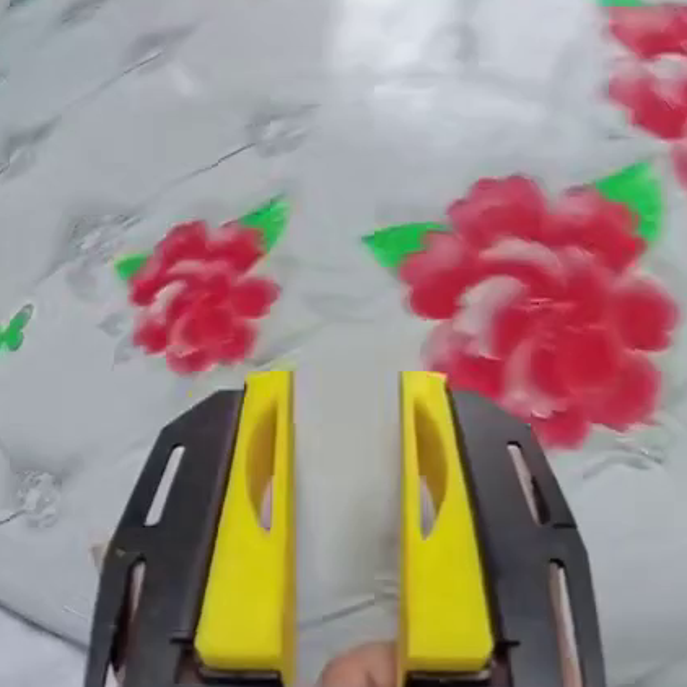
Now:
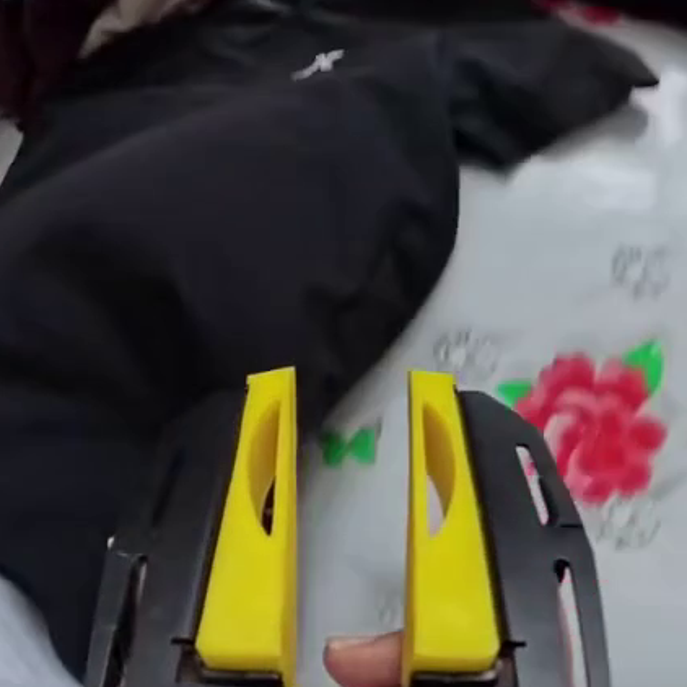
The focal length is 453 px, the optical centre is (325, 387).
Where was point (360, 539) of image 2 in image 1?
[14, 413]
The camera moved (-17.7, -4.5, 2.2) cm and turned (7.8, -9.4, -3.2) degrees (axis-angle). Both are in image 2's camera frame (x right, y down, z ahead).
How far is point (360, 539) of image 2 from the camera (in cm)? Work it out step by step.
Match in image 1: (14, 413)
Lens distortion: too large to triangulate
Estimated depth ≈ 25.3 cm
